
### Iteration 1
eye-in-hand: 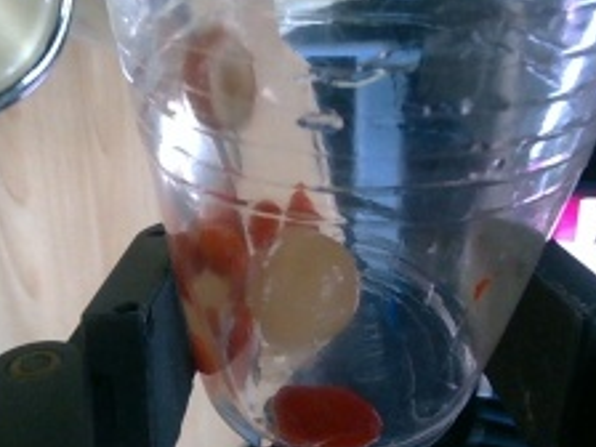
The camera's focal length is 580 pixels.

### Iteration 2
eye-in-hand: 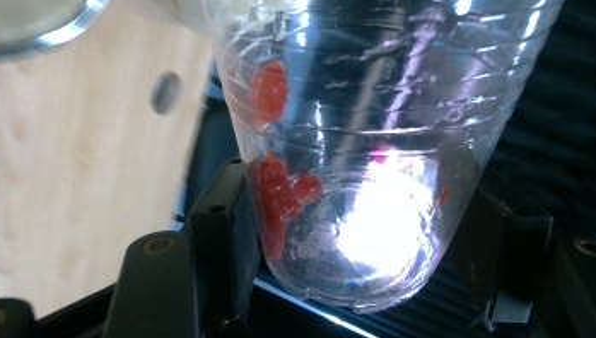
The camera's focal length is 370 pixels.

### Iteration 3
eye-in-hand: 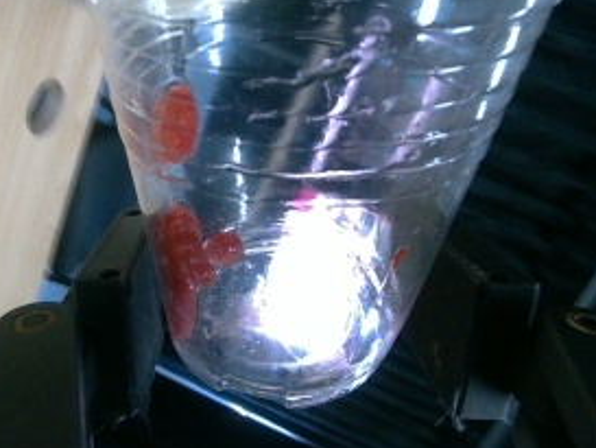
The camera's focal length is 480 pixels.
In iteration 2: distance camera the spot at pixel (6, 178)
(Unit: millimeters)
Relative to the camera, the spot at pixel (6, 178) sits at a depth of 272 mm.
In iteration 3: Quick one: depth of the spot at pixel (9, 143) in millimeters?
In camera coordinates, the spot at pixel (9, 143) has a depth of 342 mm.
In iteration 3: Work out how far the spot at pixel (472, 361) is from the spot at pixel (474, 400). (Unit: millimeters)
A straight line from the spot at pixel (472, 361) to the spot at pixel (474, 400) would be 8 mm long.
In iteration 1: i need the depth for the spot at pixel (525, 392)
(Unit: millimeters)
Measured from the camera, the spot at pixel (525, 392) is 84 mm away.
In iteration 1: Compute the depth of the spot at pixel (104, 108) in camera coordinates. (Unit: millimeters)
The spot at pixel (104, 108) is at a depth of 330 mm.
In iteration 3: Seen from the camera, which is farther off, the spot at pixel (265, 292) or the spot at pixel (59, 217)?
When the spot at pixel (265, 292) and the spot at pixel (59, 217) are compared by camera distance, the farther is the spot at pixel (59, 217).
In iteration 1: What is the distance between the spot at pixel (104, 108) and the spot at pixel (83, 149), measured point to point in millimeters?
The actual distance between the spot at pixel (104, 108) and the spot at pixel (83, 149) is close to 30 mm.
